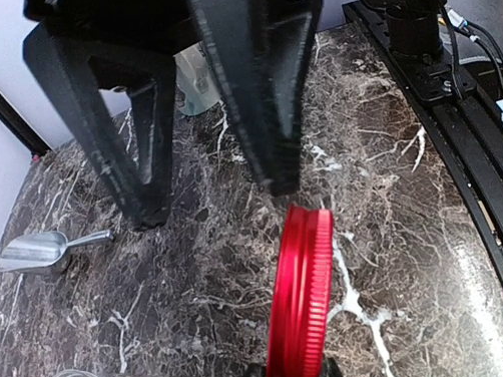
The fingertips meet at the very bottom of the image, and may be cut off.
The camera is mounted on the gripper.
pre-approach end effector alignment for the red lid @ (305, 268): Right: 2 millimeters, then up: 38 millimeters
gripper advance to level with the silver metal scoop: 216 millimeters
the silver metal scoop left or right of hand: Left
